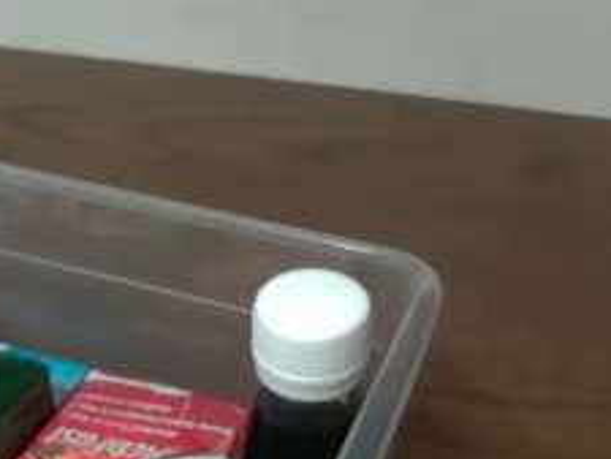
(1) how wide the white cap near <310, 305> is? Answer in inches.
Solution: roughly 1.1 in
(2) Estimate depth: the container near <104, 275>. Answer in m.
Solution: roughly 0.309 m
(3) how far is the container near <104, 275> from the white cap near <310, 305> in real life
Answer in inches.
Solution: roughly 4.9 in
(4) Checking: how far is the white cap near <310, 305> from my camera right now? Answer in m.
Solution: roughly 0.216 m
